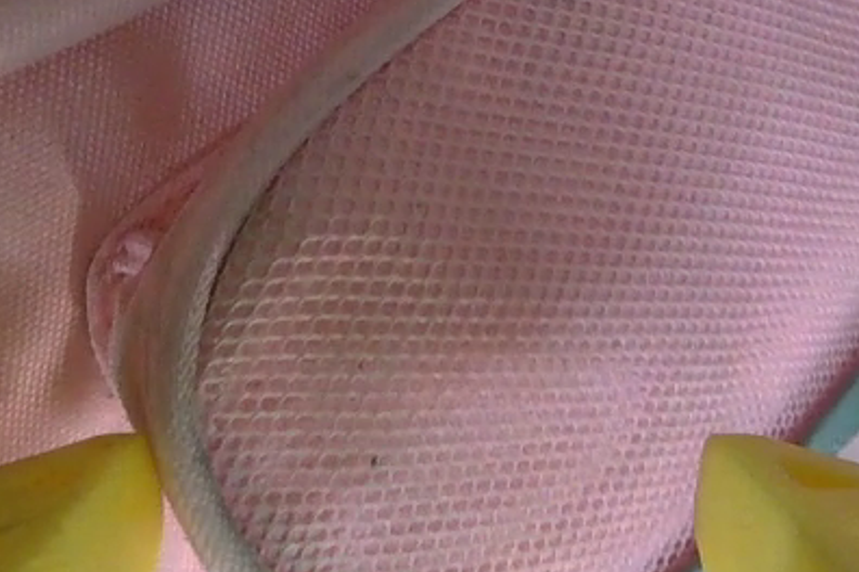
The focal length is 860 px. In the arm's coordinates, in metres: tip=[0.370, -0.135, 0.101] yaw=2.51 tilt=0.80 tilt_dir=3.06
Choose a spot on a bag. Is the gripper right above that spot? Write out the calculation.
Bag: at (361, 72)
Where the gripper would land: (392, 459)
Error right in the image ≈ -0.001 m
Error up in the image ≈ 0.044 m
Image right, in the arm's axes = (cos(yaw), sin(yaw)) = (cos(2.51), sin(2.51)) = (-0.807, 0.590)
Image up, in the arm's axes = (-sin(yaw), cos(yaw)) = (-0.590, -0.807)
Move = error right * image right + error up * image up = -0.001 * (-0.807, 0.590) + 0.044 * (-0.590, -0.807) = (-0.025, -0.036) m
New position = tip + move = (0.370, -0.135) + (-0.025, -0.036) = (0.345, -0.171) m
Length of the move = sqrt((-0.025)^2 + (-0.036)^2) = 0.044 m
Lined up (within 0.02 m)? 0.044 >= 0.02, so no
